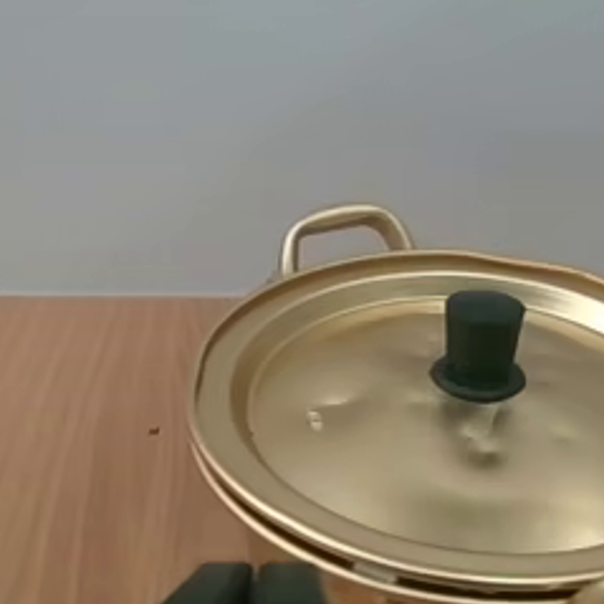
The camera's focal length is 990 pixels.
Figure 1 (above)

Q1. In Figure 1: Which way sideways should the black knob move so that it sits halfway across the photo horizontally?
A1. left

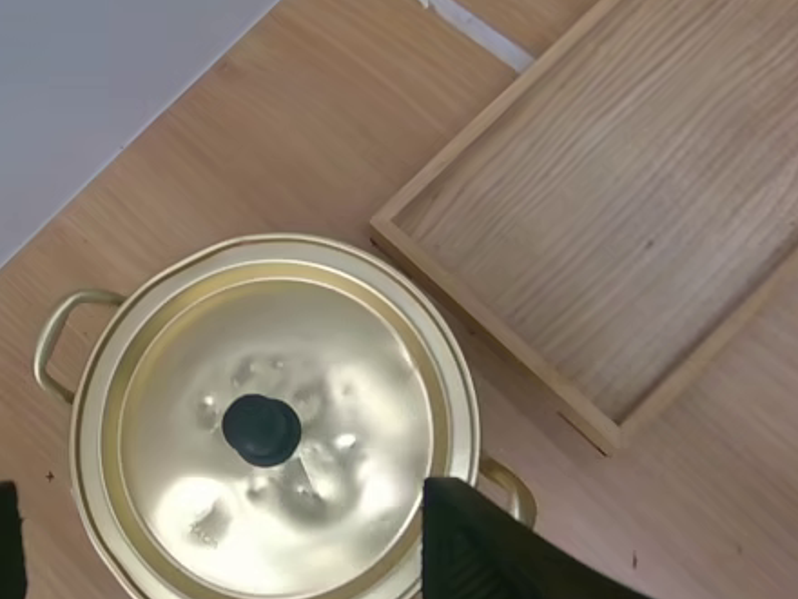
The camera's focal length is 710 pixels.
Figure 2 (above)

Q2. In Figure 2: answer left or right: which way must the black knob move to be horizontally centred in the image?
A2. right

